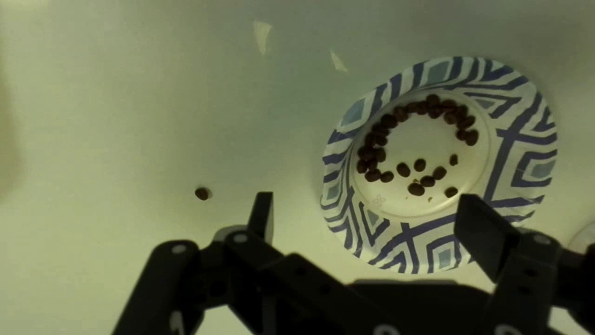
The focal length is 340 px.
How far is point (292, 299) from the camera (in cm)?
8.5
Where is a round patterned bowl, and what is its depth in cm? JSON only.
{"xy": [391, 226], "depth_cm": 26.4}
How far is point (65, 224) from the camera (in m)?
0.259
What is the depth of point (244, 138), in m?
0.236
